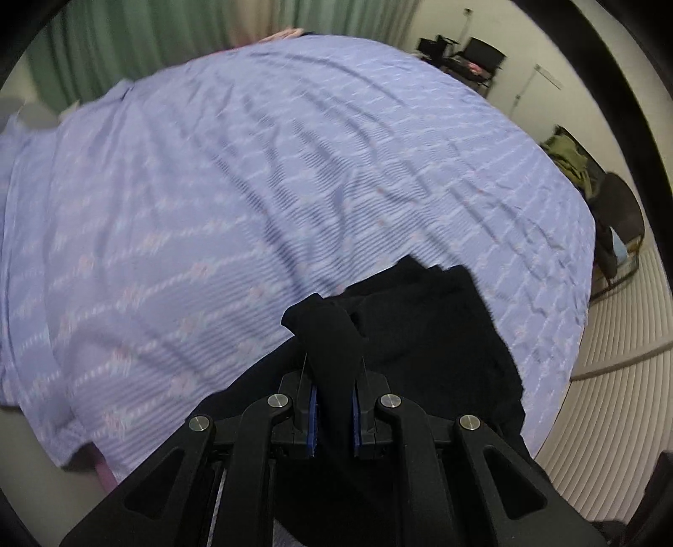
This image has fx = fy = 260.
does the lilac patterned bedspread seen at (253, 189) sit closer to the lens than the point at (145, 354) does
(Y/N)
N
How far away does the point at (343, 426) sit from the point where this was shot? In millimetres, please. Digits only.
83
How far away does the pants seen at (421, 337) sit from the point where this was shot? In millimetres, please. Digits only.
209
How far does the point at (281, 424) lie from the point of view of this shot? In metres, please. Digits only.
0.072
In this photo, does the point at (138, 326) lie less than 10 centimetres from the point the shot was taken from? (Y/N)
N
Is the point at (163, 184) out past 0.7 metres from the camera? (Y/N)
N
